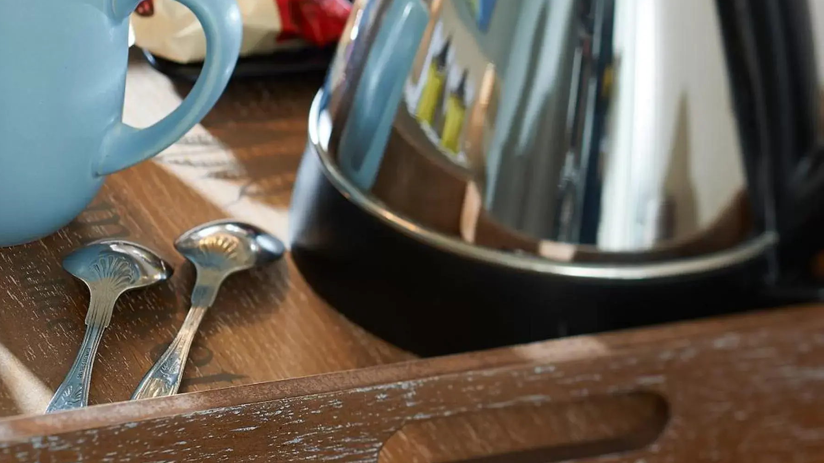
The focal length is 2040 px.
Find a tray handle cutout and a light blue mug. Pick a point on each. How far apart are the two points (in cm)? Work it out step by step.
Tray handle cutout: at (519, 436), depth ≈ 62.4 cm
Light blue mug: at (9, 46), depth ≈ 58.8 cm
Offset across the image ≈ 19.3 cm
Depth offset = 62.4 - 58.8 = 3.6 cm
Distance = √(offset across the image² + depth offset²) = √(19.3² + 3.6²) = 19.6 cm
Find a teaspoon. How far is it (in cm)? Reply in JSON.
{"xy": [211, 271], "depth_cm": 64.5}
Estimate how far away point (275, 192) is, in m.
0.700
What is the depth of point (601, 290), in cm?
60.7
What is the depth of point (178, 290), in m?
0.641
